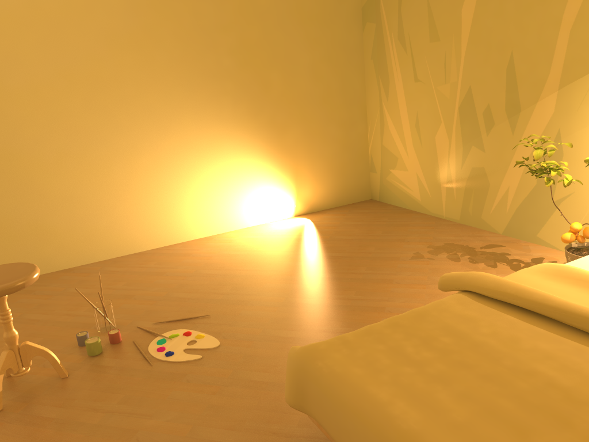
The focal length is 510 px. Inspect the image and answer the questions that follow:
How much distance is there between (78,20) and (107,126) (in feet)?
2.48

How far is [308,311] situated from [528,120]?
1951 millimetres

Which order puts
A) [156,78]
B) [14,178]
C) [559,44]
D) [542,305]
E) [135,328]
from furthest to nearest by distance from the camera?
[156,78] → [14,178] → [559,44] → [135,328] → [542,305]

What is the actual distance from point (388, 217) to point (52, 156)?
2726mm

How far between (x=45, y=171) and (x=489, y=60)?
326cm

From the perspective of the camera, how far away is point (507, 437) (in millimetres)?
1165

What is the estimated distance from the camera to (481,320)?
1691 millimetres

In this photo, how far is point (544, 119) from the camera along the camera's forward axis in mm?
3263

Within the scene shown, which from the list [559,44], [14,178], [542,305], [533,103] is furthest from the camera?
[14,178]

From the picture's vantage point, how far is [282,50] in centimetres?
439

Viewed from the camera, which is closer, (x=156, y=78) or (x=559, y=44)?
(x=559, y=44)

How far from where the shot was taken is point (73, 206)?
12.7ft

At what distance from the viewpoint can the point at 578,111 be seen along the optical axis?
306 cm

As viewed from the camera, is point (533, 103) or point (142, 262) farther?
point (142, 262)

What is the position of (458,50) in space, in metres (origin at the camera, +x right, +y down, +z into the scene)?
(1.21, -1.26, 3.77)

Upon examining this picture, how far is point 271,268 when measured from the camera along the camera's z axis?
353 cm

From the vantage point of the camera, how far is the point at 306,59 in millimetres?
4512

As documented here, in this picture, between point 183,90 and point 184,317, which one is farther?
point 183,90

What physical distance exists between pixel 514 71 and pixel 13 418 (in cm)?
344

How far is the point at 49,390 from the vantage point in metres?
2.30

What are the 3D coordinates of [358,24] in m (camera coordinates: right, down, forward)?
(0.58, -1.80, 4.69)

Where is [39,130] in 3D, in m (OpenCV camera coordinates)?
(-1.82, -0.65, 3.65)

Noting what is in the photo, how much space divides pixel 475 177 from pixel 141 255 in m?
2.68
